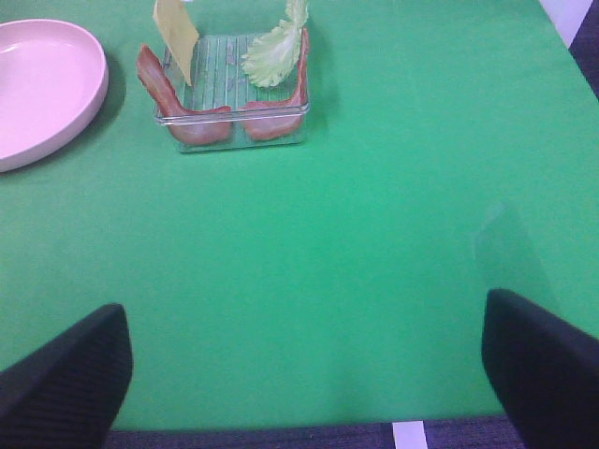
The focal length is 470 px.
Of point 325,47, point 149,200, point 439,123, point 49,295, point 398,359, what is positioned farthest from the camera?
point 325,47

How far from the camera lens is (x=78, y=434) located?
94 mm

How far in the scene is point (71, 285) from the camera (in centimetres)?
36.6

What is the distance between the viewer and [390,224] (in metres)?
0.381

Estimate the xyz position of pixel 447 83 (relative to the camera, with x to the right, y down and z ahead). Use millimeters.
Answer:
(148, -124, 470)

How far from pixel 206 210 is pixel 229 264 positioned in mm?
58

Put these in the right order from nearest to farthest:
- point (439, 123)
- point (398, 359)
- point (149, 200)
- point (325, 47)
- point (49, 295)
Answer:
point (398, 359)
point (49, 295)
point (149, 200)
point (439, 123)
point (325, 47)

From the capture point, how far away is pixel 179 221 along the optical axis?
1.292ft

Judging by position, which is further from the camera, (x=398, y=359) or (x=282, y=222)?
(x=282, y=222)

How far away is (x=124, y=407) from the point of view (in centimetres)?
31.4

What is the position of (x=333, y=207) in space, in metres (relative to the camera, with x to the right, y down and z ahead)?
(0.029, 0.000, 0.394)

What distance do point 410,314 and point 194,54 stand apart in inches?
14.16

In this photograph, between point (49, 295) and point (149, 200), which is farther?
point (149, 200)

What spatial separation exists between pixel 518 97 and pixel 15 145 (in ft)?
1.567

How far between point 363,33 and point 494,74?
0.483ft

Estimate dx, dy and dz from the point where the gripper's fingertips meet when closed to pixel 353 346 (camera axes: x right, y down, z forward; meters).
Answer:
(0.037, 0.066, 0.207)

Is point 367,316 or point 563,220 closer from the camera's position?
point 367,316

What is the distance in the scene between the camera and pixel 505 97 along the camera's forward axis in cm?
45.5

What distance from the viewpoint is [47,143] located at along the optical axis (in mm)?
419

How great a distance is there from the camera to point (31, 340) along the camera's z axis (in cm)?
34.3

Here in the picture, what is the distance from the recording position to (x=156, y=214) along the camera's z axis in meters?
0.399

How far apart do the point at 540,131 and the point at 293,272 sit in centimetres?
26.1

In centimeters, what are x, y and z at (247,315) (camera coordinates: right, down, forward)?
(-3.8, 8.0, 34.4)

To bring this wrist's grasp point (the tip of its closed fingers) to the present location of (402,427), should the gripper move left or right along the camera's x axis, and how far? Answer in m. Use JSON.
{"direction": "right", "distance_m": 0.065}

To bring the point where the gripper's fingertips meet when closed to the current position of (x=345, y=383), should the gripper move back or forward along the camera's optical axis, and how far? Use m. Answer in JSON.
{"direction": "forward", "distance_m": 0.193}

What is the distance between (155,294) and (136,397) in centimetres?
7.4

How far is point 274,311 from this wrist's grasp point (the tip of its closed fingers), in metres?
0.230
